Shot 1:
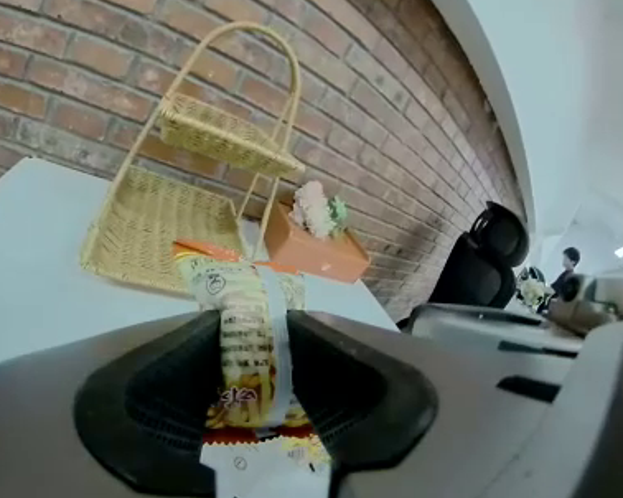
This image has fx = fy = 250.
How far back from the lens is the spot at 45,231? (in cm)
20.9
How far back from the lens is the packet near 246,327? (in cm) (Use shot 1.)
9.9
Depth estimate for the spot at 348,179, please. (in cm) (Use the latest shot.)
66.5
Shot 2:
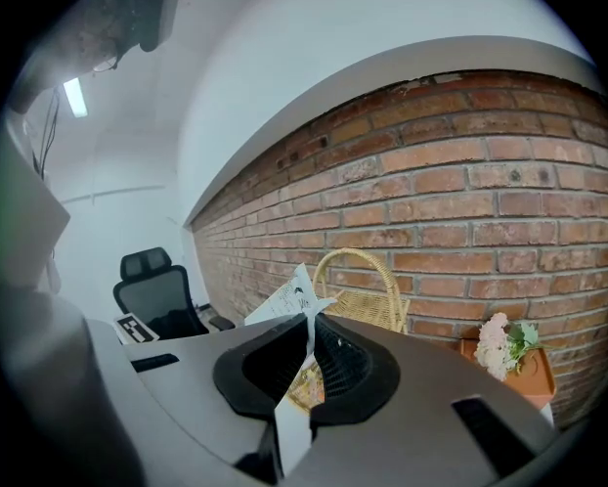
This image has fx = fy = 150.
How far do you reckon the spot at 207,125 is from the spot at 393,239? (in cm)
108.8
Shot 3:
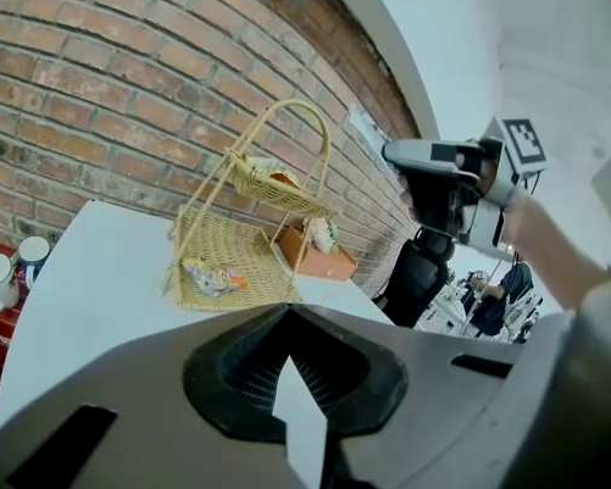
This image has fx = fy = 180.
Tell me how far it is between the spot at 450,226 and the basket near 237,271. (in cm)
30.0
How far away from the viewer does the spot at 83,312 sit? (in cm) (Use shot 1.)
19.7
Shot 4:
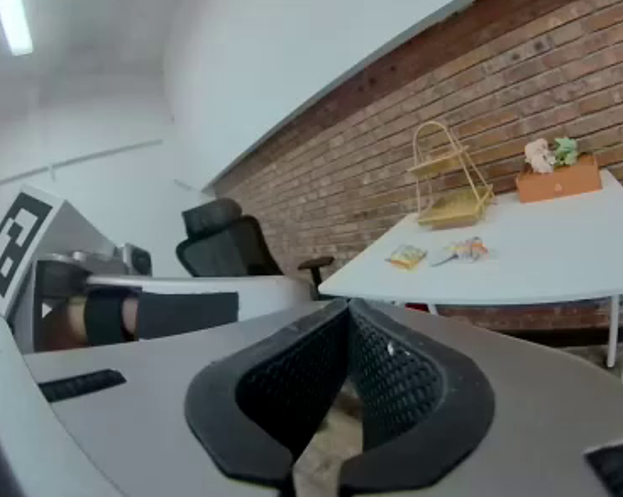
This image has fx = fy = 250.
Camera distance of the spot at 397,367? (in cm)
8.5
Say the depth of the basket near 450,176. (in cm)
88.2
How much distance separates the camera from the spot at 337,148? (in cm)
124.8
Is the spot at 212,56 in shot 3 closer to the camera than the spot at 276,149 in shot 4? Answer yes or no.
yes
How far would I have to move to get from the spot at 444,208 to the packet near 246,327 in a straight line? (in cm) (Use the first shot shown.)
113.8
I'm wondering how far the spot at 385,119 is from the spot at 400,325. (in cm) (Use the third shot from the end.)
43.0
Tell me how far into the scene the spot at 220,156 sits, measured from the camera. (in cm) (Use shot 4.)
203.7
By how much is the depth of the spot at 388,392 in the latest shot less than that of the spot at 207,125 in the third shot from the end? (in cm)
55.4
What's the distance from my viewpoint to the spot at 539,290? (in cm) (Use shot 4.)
33.3
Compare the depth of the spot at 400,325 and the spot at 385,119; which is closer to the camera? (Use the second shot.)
spot at 400,325
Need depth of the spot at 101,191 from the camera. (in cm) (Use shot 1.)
33.0
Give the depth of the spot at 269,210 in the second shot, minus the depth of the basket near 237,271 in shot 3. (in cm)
32.7
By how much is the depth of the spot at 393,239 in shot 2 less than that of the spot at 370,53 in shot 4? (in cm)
42.3
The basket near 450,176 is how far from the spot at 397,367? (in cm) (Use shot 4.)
100.0
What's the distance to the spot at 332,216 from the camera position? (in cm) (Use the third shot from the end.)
41.3
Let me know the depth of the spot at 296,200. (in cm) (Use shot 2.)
49.3
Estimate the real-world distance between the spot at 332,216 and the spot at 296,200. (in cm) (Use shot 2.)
15.1
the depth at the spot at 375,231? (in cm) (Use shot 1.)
88.4
